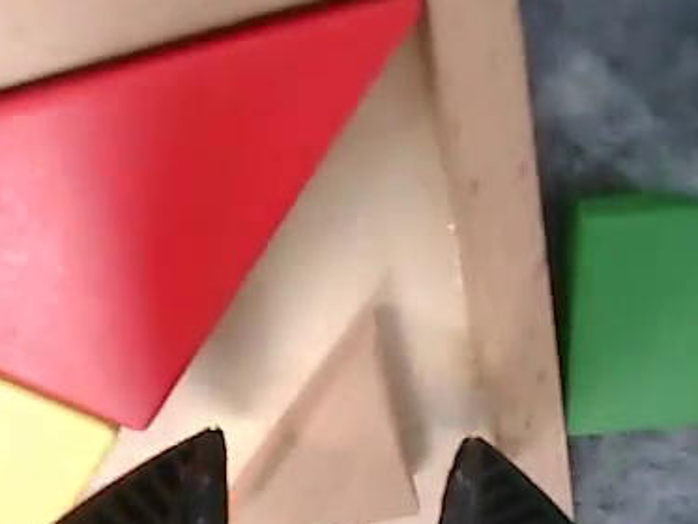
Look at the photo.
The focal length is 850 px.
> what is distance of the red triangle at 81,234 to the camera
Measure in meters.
0.108
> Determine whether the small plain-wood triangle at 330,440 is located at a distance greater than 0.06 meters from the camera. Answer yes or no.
yes
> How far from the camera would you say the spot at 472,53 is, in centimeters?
10.5
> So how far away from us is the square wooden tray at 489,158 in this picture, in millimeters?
111
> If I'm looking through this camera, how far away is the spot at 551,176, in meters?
0.119
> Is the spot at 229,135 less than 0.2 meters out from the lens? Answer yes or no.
yes
